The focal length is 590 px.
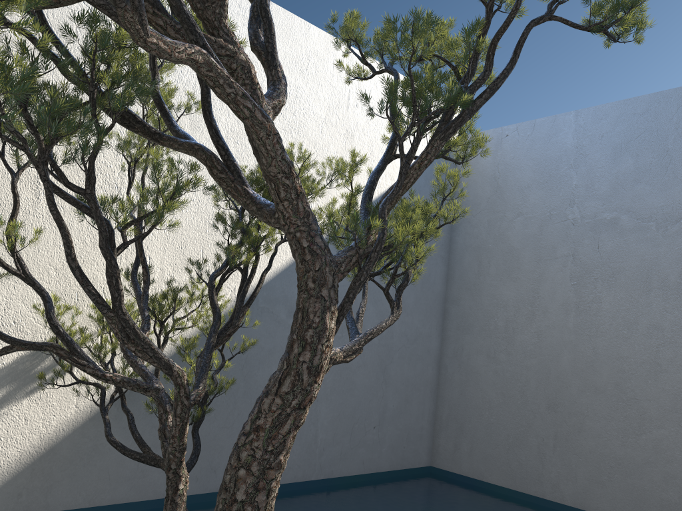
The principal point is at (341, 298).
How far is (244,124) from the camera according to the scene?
1.51 m

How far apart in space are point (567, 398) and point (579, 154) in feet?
5.64

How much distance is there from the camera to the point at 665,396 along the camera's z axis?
141 inches

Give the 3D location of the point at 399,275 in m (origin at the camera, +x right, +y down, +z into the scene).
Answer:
(0.21, -0.08, 2.11)

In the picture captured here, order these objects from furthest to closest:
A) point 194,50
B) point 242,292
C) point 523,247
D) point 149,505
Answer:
point 523,247 > point 149,505 > point 242,292 > point 194,50

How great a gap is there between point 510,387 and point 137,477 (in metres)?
2.65

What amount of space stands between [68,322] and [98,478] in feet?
2.67

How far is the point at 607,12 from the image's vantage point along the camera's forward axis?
1762 millimetres

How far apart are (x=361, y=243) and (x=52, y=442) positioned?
2.00m

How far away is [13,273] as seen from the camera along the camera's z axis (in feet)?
6.48

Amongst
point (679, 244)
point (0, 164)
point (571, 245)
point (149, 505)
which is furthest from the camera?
point (571, 245)

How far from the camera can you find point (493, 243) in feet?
15.1

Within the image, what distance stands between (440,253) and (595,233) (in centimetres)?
123

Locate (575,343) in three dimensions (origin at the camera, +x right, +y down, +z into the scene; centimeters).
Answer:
(160, 31, 403)

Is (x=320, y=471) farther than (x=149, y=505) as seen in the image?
Yes

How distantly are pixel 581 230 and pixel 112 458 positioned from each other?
10.8ft

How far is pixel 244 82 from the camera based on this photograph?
165 centimetres

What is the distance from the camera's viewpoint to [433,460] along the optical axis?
478 centimetres

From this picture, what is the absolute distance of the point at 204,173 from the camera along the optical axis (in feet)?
11.0

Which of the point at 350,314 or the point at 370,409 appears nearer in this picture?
the point at 350,314

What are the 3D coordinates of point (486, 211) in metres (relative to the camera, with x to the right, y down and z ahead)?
(1.16, -0.69, 4.69)

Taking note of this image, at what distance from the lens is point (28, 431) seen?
2.76 m

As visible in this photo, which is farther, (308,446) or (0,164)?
(308,446)
